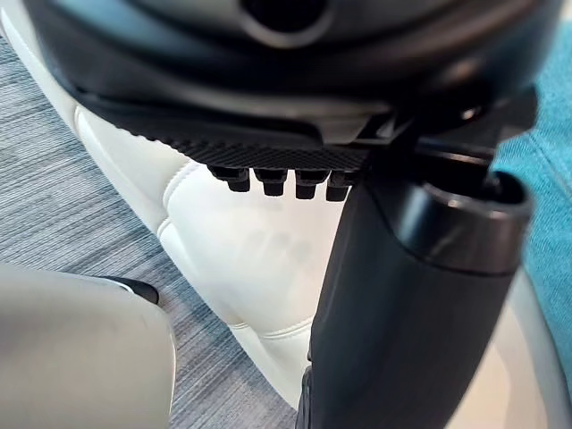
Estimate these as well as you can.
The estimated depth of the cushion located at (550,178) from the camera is 0.196 metres.
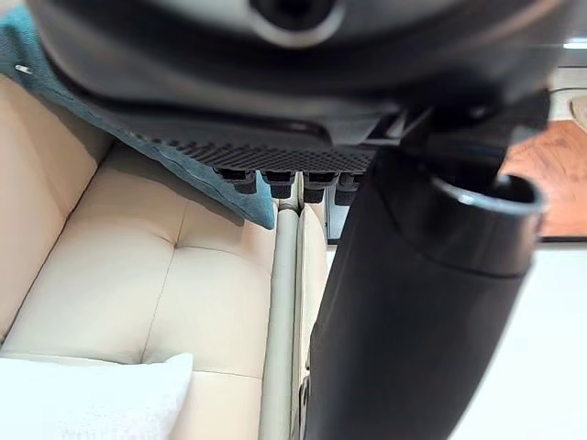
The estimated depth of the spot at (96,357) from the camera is 0.395 metres.
